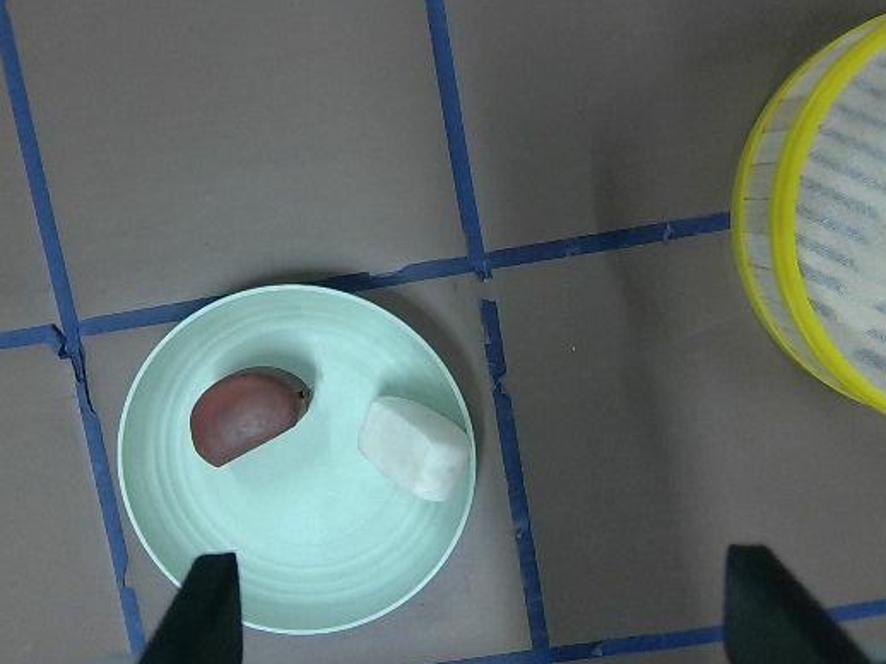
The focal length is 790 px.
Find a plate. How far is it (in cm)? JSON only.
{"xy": [336, 545], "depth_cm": 47.5}
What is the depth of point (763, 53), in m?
0.44
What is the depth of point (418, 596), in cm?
48.2
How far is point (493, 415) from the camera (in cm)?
46.7
